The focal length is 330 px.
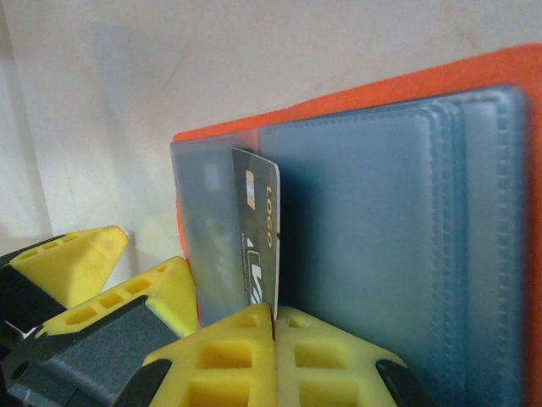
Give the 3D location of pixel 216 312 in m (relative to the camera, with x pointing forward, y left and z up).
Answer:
(0.143, 0.023, -0.047)

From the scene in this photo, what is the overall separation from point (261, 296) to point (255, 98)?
6.5cm

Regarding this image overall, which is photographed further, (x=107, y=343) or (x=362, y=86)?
(x=107, y=343)

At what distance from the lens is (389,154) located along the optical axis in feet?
0.219

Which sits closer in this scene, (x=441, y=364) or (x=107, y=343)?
(x=441, y=364)

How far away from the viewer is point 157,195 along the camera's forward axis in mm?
187

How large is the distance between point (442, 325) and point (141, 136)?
0.176 meters

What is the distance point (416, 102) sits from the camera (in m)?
0.063

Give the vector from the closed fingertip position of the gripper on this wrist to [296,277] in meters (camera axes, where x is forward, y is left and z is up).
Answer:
(0.003, -0.007, 0.012)

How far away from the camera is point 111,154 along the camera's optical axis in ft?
0.774

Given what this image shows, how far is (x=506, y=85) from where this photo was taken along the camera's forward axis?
0.191ft

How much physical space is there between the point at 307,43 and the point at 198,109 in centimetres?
6.3

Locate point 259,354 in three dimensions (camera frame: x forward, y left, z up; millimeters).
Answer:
(66, 2, -30)

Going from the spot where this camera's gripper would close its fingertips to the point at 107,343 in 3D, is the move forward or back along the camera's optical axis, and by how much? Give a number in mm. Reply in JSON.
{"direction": "forward", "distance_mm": 24}

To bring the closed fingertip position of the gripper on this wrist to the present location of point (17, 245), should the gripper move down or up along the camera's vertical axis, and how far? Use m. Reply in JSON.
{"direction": "down", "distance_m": 0.034}

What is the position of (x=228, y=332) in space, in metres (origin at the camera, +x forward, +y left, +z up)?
(0.075, 0.009, -0.029)

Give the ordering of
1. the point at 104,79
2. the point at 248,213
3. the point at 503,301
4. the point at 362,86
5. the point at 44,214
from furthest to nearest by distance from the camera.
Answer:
the point at 44,214
the point at 104,79
the point at 248,213
the point at 362,86
the point at 503,301

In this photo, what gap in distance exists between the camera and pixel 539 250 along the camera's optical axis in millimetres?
55

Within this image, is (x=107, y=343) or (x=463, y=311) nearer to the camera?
(x=463, y=311)

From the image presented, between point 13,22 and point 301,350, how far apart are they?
558 millimetres

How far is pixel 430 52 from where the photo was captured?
0.069 meters

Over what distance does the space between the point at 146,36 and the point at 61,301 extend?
0.541 ft

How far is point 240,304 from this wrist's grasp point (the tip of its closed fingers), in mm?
30

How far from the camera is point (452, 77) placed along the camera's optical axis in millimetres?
67

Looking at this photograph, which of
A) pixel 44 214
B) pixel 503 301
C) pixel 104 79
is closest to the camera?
pixel 503 301

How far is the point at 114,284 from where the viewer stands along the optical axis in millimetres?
285

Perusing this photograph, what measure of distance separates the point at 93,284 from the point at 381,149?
0.214 metres
